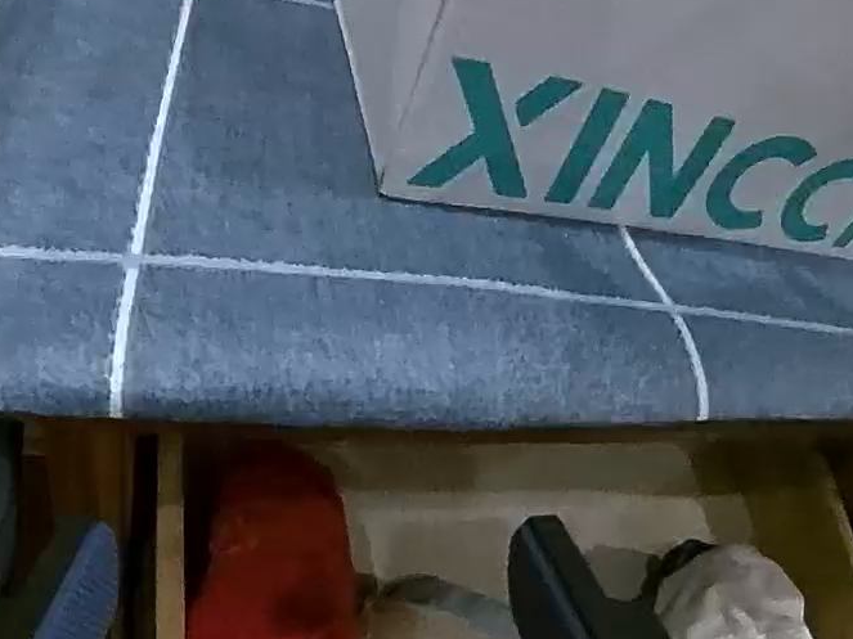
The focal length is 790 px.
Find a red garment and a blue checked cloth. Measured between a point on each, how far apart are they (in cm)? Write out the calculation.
Red garment: at (275, 606), depth ≈ 29.8 cm
Blue checked cloth: at (112, 84), depth ≈ 20.2 cm
Gap across the image ≈ 18.3 cm
Depth gap = 29.8 − 20.2 = 9.6 cm
Straight-line distance = √(gap across the image² + depth gap²) = √(18.3² + 9.6²) = 20.7 cm
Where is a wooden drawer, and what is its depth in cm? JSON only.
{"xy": [755, 495], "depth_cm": 42.9}
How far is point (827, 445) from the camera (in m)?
0.39
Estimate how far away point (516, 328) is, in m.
0.17
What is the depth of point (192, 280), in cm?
16.3
